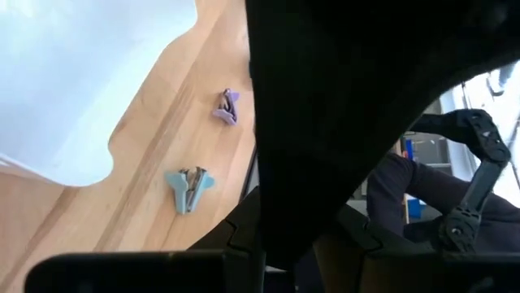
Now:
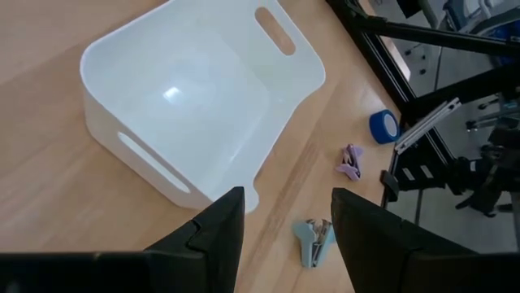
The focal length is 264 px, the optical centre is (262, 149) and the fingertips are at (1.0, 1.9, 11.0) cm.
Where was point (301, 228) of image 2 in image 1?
[174, 178]
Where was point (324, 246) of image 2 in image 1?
[198, 191]
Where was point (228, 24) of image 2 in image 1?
out of view
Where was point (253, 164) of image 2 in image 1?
[107, 124]
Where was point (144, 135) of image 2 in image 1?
out of view
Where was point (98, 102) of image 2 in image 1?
out of view
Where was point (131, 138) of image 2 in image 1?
out of view
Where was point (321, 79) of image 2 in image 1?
[193, 19]
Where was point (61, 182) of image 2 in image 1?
out of view
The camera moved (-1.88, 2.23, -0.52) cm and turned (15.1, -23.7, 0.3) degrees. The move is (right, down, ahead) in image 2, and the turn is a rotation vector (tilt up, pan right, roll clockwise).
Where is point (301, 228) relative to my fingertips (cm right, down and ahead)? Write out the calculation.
In image 1: (174, 178)
Lens distortion: small
Without the rotation = (174, 178) rotated by (-15.1, 23.7, -0.3) degrees = (285, 250)
Disparity in y = 250 − 228 = 22 px
Pixels from centre = 250 − 149 = 101 px
Depth = (focal length × move down − pixels from centre × move ahead) ÷ disparity = (264 × 2.23 − 101 × (-0.52)) ÷ 22 = (588.72 − (-52.52)) ÷ 22 = 641.24 ÷ 22 = 29.1 cm
Right of the camera = (x − centre x) × depth ÷ focal length = (301 − 262) × 29.1 ÷ 264 = 4.3 cm
Down from the camera = (y − centre y) × depth ÷ focal length = (228 − 149) × 29.1 ÷ 264 = 8.7 cm
From the fingertips = (right, down, depth) − fingertips = (4.3, 8.7, 29.1) − (1.0, 1.9, 11.0) = (3.3, 6.8, 18.1) cm
If I closed now, would that point be between the fingertips? no
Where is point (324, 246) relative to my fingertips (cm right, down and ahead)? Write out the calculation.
In image 1: (198, 191)
Lens distortion: small
Without the rotation = (198, 191) rotated by (-15.1, 23.7, -0.3) degrees = (309, 267)
Disparity in y = 267 − 246 = 21 px
Pixels from centre = 267 − 149 = 118 px
Depth = (focal length × move down − pixels from centre × move ahead) ÷ disparity = (264 × 2.23 − 118 × (-0.52)) ÷ 21 = (588.72 − (-61.36)) ÷ 21 = 650.08 ÷ 21 = 31.0 cm
Right of the camera = (x − centre x) × depth ÷ focal length = (324 − 262) × 31.0 ÷ 264 = 7.3 cm
Down from the camera = (y − centre y) × depth ÷ focal length = (246 − 149) × 31.0 ÷ 264 = 11.4 cm
From the fingertips = (right, down, depth) − fingertips = (7.3, 11.4, 31.0) − (1.0, 1.9, 11.0) = (6.3, 9.5, 20.0) cm
If I closed now, would that point be between the fingertips? no
